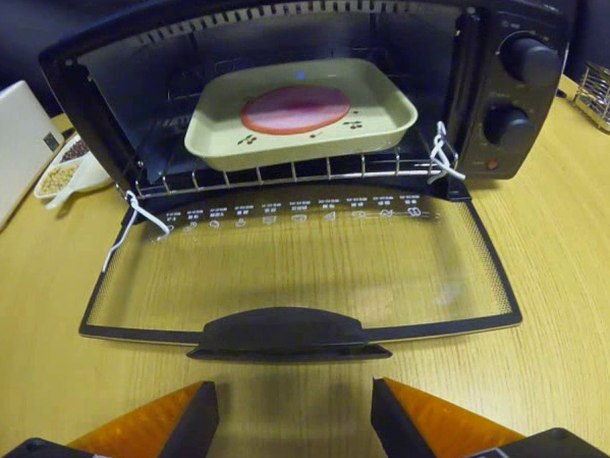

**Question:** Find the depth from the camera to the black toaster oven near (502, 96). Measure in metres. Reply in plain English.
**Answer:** The depth of the black toaster oven near (502, 96) is 0.175 m.

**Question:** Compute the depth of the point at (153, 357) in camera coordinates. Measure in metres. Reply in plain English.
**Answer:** The point at (153, 357) is at a depth of 0.178 m.

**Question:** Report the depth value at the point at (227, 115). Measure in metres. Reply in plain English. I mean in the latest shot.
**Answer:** The z-distance from the camera to the point at (227, 115) is 0.232 m.

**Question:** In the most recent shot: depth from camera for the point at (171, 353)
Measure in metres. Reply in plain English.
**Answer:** The camera depth at the point at (171, 353) is 0.179 m.

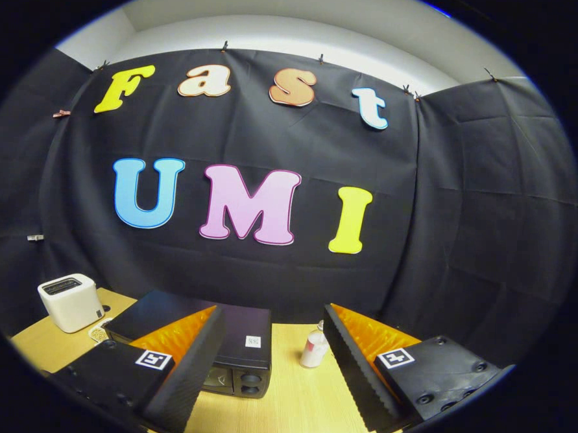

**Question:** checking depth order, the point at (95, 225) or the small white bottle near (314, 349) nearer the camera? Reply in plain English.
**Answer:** Comparing how far the point at (95, 225) and the small white bottle near (314, 349) are from the camera, the nearer is the small white bottle near (314, 349).

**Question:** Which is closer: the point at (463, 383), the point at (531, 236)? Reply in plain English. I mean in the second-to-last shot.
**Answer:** Checking the point at (463, 383) against the point at (531, 236), the one with less depth is the point at (463, 383).

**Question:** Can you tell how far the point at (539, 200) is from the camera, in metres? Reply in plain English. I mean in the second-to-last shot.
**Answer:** Relative to the camera, the point at (539, 200) sits at a depth of 0.234 m.

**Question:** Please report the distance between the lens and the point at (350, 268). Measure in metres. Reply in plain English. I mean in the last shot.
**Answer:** The point at (350, 268) has a depth from the camera of 0.870 m.

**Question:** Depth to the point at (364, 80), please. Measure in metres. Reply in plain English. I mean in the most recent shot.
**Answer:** Looking through the camera, the point at (364, 80) is about 0.896 m away.

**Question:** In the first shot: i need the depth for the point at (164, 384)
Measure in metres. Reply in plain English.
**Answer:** In camera coordinates, the point at (164, 384) has a depth of 0.165 m.

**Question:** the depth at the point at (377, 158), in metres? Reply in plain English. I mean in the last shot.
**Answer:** The point at (377, 158) is at a depth of 0.898 m.

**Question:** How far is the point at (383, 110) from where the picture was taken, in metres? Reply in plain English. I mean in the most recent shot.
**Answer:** Looking through the camera, the point at (383, 110) is about 0.914 m away.

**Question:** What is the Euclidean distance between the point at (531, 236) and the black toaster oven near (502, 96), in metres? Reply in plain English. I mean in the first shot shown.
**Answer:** The distance separating the point at (531, 236) and the black toaster oven near (502, 96) is roughly 0.117 m.

